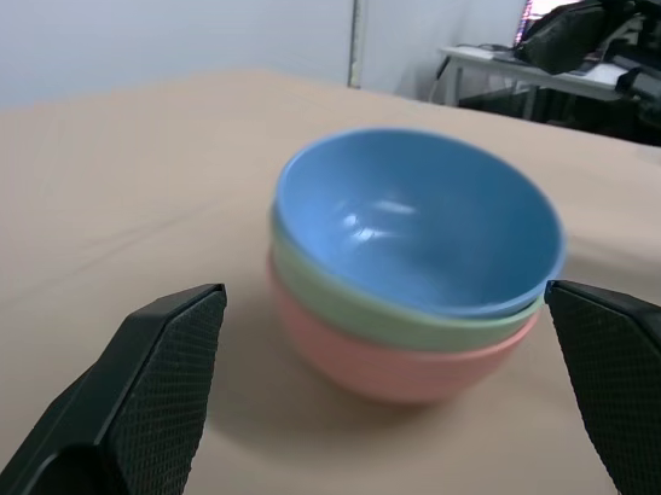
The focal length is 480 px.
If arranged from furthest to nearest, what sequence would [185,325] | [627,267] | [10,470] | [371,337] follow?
1. [627,267]
2. [371,337]
3. [185,325]
4. [10,470]

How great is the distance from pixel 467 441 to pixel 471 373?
4.2 cm

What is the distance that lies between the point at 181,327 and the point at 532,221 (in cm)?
20.5

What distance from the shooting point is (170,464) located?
2.82 inches

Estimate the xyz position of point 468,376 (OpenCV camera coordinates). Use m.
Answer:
(0.059, 0.055, 0.200)

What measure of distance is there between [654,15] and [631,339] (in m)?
0.235

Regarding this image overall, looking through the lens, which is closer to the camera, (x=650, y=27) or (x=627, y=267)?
(x=650, y=27)

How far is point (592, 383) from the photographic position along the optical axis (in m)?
0.083

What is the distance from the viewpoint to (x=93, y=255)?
34.3 centimetres

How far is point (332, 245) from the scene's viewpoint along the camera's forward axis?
0.866ft

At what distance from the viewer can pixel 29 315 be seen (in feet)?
0.932

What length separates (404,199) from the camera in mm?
281

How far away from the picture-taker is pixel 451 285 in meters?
0.262

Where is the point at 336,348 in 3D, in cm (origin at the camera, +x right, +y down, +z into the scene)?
(0.3, 4.2, 19.8)

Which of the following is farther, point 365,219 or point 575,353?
point 365,219

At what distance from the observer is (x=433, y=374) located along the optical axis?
0.192 metres

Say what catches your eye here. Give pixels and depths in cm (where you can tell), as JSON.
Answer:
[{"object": "pink bowl", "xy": [369, 364], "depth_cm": 19.5}, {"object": "blue bowl", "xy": [422, 223], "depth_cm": 28.0}, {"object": "lit monitor", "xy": [550, 6]}, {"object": "green bowl", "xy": [355, 313], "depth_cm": 18.3}]
